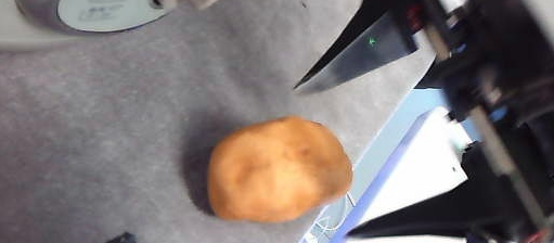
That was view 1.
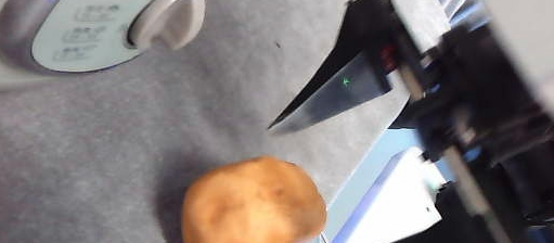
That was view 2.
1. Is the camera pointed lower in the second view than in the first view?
No.
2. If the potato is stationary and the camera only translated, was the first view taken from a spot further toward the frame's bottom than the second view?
Yes.
